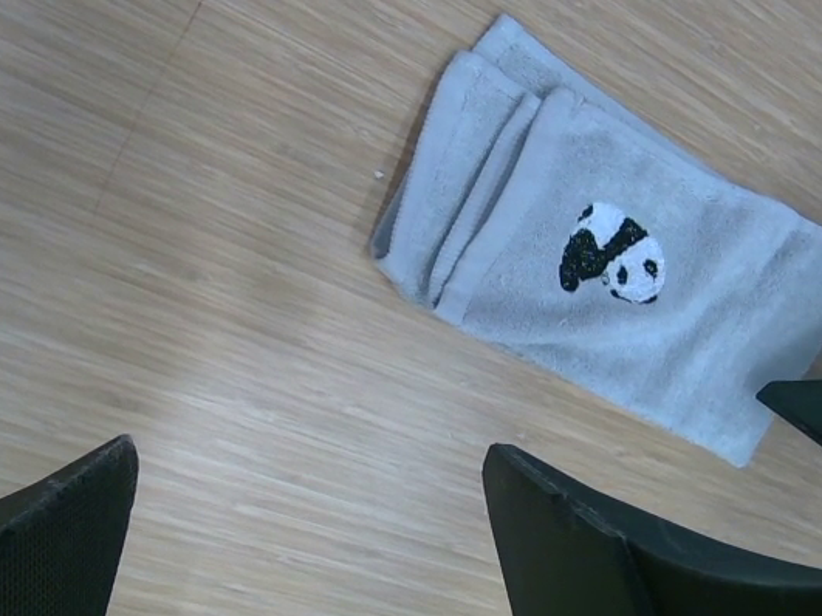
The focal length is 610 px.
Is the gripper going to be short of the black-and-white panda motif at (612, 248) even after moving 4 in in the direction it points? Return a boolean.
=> True
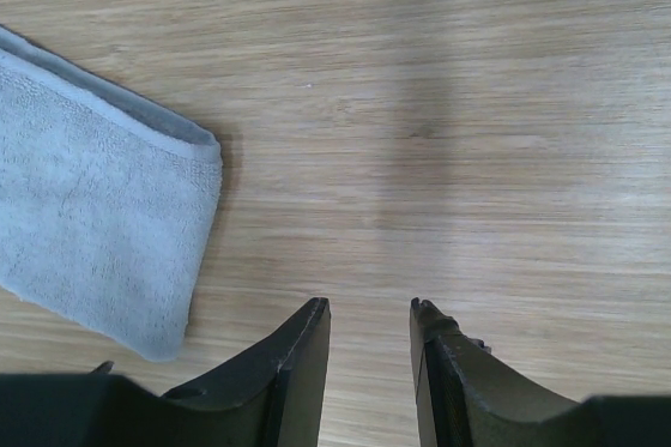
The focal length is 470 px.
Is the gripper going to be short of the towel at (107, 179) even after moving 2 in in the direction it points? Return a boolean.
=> True
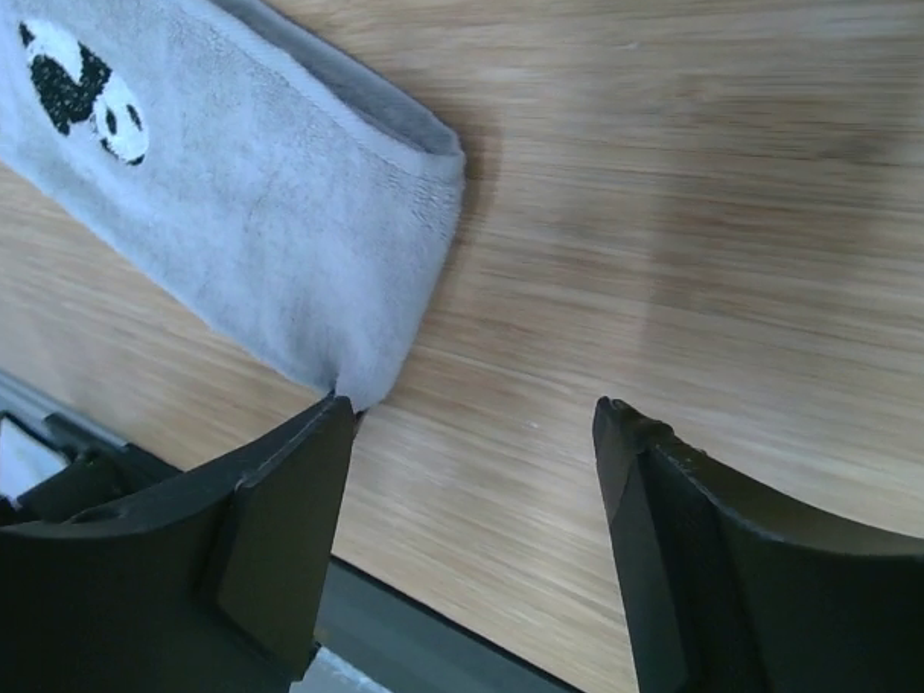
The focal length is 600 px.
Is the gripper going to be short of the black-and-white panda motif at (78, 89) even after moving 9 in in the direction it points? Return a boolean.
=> False
